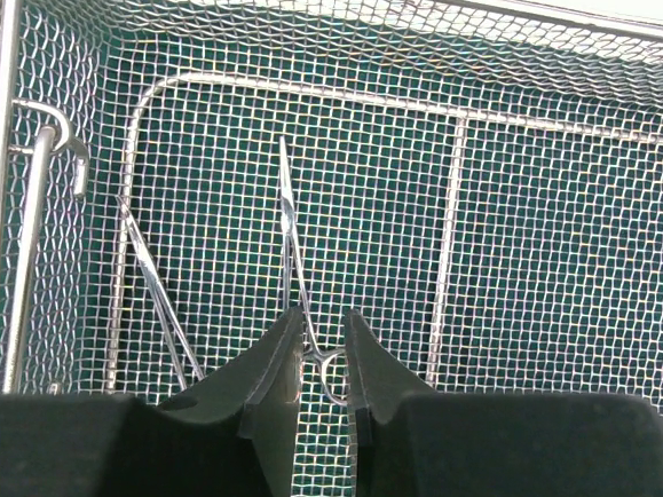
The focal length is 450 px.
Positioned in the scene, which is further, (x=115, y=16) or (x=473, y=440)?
(x=115, y=16)

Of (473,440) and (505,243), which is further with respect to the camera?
(505,243)

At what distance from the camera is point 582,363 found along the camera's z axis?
8.82 inches

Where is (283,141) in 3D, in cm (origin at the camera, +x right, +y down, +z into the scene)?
(-2.2, -4.9, 20.9)

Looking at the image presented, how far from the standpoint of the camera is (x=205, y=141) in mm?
209

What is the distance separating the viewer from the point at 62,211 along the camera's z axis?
0.18 meters

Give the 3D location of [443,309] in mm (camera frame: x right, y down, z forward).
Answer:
(55, 30, 218)

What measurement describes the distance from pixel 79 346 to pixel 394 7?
8.07 inches

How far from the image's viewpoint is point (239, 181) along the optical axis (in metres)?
0.21

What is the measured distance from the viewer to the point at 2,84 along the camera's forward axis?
0.465ft

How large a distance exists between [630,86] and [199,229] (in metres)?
0.22

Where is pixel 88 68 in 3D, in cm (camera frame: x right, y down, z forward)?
(-10.3, -7.7, 19.4)

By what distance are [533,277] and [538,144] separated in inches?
2.62

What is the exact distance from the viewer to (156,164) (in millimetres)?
207

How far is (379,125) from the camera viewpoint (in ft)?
0.70

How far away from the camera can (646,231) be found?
0.23 m

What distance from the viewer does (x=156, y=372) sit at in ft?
0.68

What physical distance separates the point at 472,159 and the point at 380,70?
6.1cm

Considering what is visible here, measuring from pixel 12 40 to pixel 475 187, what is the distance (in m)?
0.19

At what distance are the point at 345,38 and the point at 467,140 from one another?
7.5 cm
